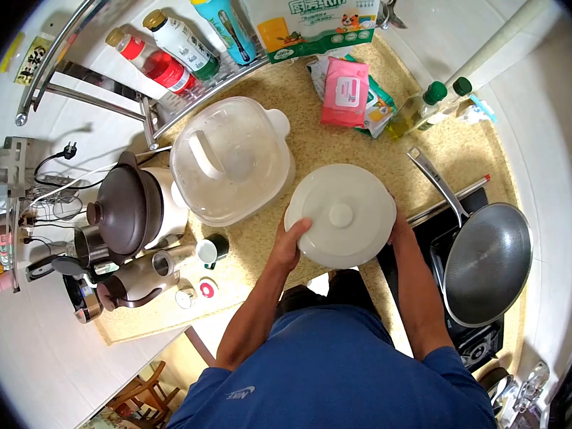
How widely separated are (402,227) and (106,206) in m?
0.697

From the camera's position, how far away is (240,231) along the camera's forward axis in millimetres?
619

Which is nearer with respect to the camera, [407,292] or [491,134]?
[407,292]

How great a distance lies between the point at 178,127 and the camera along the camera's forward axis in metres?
0.586

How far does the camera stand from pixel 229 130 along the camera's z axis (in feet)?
1.450

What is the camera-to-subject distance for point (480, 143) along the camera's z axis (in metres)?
0.460

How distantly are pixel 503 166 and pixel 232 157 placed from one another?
0.795 m

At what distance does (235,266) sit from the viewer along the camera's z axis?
63.6 cm

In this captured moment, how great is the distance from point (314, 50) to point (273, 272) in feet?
1.385

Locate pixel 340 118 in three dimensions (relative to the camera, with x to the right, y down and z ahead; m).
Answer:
(0.130, -0.237, 0.497)

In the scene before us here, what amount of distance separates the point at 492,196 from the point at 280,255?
2.156ft

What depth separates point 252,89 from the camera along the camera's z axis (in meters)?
0.582

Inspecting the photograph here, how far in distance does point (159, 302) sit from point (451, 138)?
115.3 centimetres

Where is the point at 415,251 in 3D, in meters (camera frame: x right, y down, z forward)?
(0.277, 0.079, 0.413)

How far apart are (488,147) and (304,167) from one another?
617 mm

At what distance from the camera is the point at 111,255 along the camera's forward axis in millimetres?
491

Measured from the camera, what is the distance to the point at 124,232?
0.428 metres

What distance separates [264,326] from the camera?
15.45 inches

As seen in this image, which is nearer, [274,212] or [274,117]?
[274,117]

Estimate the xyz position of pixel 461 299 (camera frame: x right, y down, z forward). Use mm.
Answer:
(507, 245, 452)
